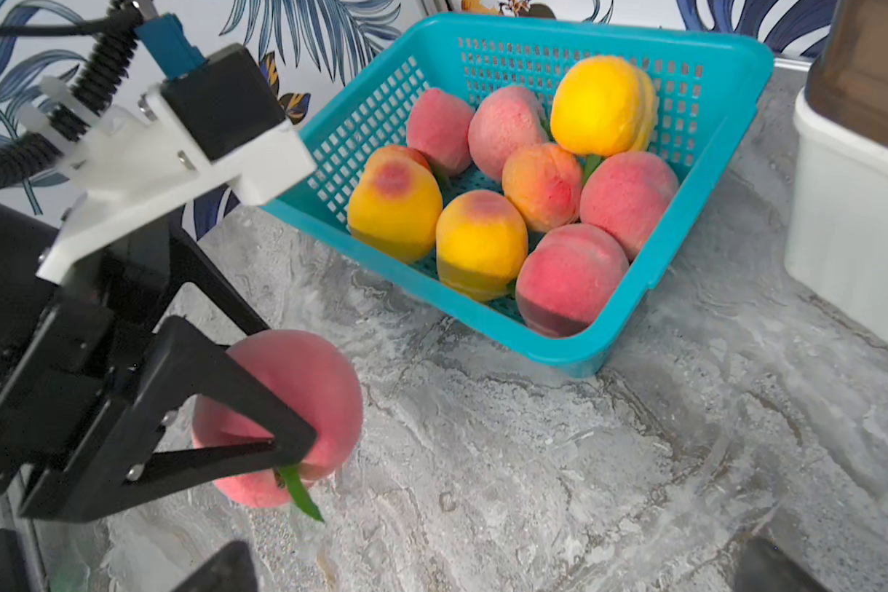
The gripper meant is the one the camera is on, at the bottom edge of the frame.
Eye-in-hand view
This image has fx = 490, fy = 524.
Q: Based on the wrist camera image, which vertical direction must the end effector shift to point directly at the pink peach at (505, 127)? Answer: Up.
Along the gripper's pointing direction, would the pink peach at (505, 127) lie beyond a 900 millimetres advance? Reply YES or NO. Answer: NO.
